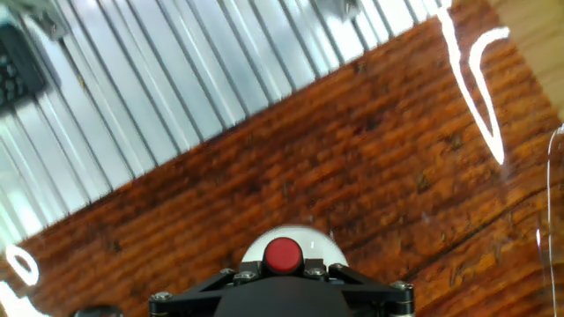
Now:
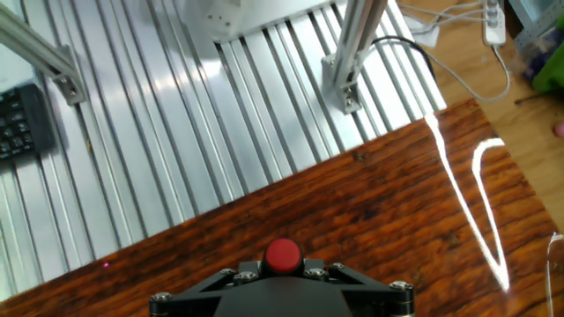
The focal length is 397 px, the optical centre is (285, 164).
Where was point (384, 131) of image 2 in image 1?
[385, 37]
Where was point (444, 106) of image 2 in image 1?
[449, 2]
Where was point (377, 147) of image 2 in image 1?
[378, 56]
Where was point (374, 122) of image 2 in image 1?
[374, 27]
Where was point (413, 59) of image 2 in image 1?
out of view
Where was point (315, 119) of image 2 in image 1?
[311, 28]
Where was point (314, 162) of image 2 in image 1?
[313, 78]
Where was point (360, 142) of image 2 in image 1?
[361, 52]
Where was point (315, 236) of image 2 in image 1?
[320, 150]
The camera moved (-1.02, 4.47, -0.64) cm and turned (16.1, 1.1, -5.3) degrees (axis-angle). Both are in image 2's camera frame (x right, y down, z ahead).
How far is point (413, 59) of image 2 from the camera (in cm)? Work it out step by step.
Match in image 1: out of view, so can't triangulate
Depth by eye ≈ 64.2 cm
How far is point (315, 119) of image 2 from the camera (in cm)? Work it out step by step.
Match in image 1: (311, 28)
Lens distortion: small
Without the rotation = (311, 28) rotated by (-16.1, -1.1, 5.3) degrees = (309, 147)
Shift in y = 147 - 119 = 28 px
Pixels from centre = 147 - 164 = -17 px
Depth = (focal length × move down - pixels from centre × move ahead) / shift = (397 × 4.47 - (-17) × (-0.64)) / 28 = (1774.59 - 10.88) / 28 = 1763.71 / 28 = 63.0 cm
